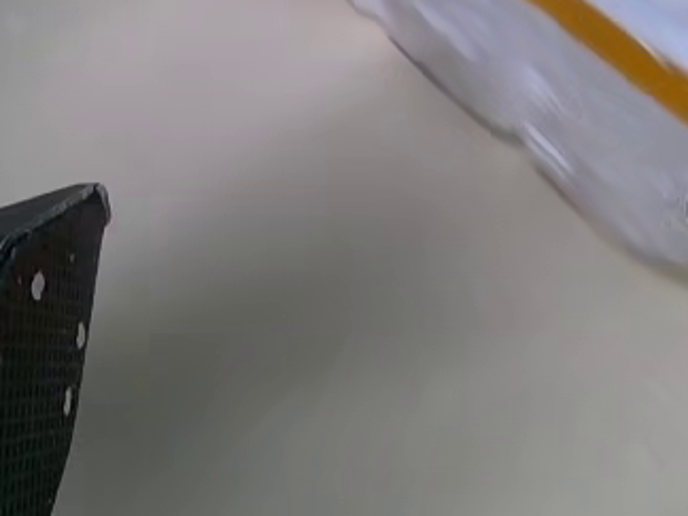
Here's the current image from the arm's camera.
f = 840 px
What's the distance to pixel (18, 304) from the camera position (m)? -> 0.073m
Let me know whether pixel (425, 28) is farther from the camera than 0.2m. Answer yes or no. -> yes
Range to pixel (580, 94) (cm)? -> 23.4cm
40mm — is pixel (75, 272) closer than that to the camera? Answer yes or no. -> no
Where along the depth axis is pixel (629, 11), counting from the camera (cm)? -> 20.5cm
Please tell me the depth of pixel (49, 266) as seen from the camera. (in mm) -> 81mm
